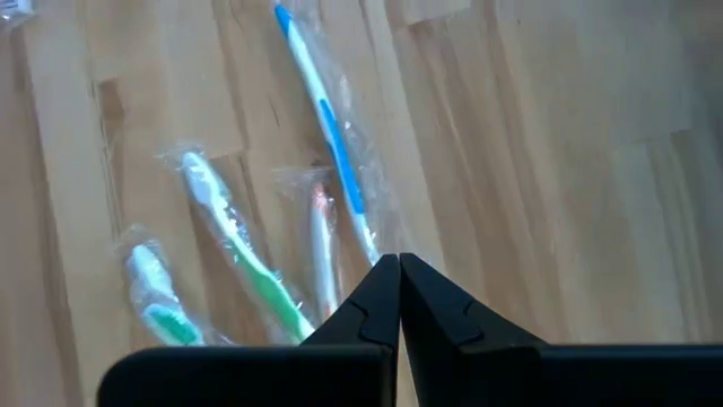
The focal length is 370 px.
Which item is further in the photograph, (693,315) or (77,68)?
(77,68)

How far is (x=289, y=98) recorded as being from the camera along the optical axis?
19.6 cm

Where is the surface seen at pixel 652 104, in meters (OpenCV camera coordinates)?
(0.134, -0.047, 0.172)

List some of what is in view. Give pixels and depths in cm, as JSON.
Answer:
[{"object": "blue toothbrush", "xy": [329, 126], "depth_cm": 19.0}]

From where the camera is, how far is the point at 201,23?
206mm

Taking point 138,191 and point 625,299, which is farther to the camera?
point 138,191

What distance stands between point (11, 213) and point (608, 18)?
13.67 inches

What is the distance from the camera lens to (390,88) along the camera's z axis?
18.9 centimetres

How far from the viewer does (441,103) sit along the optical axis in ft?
0.607

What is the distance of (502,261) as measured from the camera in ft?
0.582

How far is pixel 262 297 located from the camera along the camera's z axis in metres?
0.193

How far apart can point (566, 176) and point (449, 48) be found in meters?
0.086

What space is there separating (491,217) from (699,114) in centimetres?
10.6

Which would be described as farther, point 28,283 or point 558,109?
point 28,283

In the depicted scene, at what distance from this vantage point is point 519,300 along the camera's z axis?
6.91 inches

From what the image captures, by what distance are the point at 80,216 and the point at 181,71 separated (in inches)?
4.05

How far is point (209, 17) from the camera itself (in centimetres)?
20.5

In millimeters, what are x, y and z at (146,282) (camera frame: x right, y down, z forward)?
(-124, 44, 202)
